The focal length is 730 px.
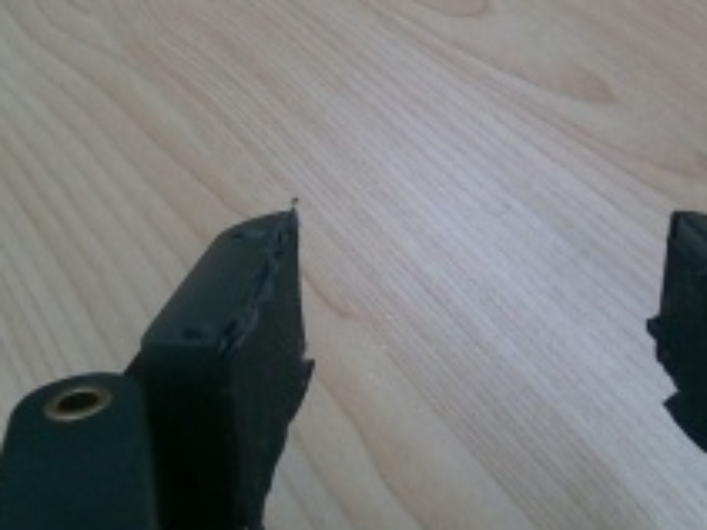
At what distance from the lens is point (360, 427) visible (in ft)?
0.586

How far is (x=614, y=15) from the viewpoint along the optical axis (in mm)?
207

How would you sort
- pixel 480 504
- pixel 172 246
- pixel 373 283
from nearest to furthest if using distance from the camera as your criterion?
1. pixel 480 504
2. pixel 373 283
3. pixel 172 246

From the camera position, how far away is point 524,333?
0.579 ft

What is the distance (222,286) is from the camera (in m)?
0.080

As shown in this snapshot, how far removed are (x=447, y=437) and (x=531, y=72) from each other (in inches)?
4.20

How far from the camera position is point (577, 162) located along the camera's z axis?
0.191 m

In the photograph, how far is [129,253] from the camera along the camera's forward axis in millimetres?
218

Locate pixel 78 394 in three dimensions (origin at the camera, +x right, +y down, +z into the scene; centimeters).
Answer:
(-2.5, 1.2, 7.0)

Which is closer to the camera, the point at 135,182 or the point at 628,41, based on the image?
the point at 628,41

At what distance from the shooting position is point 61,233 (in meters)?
0.227

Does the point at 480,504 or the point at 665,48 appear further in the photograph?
the point at 665,48

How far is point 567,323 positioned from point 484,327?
0.020m

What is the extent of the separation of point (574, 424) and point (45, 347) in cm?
14.4

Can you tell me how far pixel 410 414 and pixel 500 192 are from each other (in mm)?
63

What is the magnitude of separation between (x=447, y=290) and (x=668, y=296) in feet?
0.312

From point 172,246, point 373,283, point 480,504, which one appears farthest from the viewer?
point 172,246

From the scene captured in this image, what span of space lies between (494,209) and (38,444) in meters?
0.146

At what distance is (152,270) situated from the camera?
213 millimetres

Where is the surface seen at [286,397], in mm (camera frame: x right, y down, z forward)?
(-8, 15, 87)

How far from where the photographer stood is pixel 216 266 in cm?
8.5

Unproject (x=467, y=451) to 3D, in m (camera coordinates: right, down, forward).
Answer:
(0.027, 0.043, 0.169)

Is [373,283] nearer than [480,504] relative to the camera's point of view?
No
